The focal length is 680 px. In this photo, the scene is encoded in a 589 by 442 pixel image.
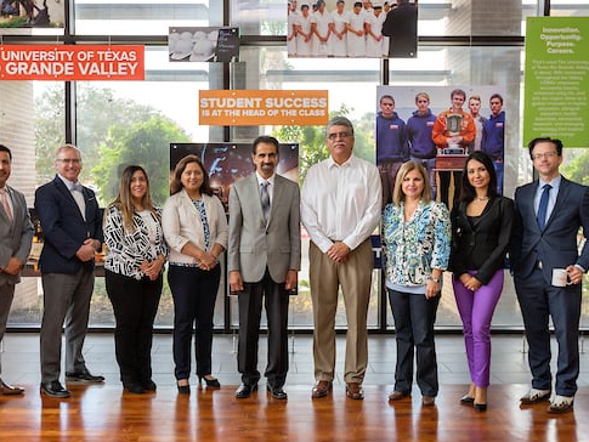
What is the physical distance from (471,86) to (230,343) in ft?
10.8

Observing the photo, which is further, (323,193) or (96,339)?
(96,339)

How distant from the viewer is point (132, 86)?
677 cm

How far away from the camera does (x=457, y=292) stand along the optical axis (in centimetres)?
449

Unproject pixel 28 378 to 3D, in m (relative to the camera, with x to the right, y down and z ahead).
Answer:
(-2.03, 1.20, 5.09)

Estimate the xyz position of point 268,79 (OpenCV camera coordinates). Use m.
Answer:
(-0.26, -1.41, 6.76)

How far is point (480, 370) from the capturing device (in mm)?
4396

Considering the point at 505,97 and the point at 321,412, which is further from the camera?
the point at 505,97

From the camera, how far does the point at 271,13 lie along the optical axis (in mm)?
6742

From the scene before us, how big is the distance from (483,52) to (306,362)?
3.56 m

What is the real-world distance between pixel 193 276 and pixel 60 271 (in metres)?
0.92

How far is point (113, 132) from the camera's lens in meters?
6.78

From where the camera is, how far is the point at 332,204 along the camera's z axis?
4.64m

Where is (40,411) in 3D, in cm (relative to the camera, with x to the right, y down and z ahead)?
(-164, 123, 431)

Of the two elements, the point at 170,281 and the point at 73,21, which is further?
the point at 73,21

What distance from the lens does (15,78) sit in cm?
622

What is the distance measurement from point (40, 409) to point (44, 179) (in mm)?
3082

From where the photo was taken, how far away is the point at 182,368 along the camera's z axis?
15.3 ft

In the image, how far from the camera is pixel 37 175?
6749mm

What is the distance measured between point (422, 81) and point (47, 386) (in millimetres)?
4496

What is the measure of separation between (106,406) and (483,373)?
8.11ft
